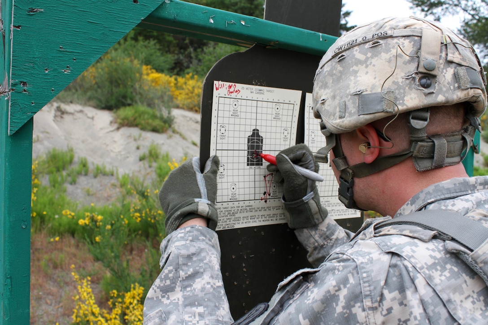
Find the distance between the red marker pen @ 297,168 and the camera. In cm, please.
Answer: ~98.3 centimetres
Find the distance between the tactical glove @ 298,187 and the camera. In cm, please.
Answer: ~98.7 centimetres
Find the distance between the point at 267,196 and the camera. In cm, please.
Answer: ~101.9 centimetres
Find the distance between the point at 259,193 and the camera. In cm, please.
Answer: ~100.9 centimetres
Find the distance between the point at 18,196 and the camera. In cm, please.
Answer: ~77.2 centimetres
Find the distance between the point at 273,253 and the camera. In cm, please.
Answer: ~104.0 centimetres
